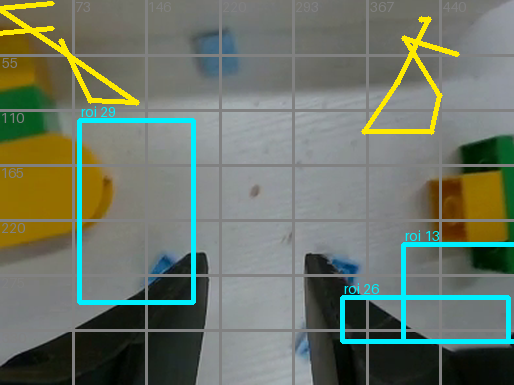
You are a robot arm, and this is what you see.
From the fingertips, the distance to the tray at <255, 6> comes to 11 cm.
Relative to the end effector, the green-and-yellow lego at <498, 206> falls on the right.
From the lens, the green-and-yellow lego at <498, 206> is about 23 cm away.
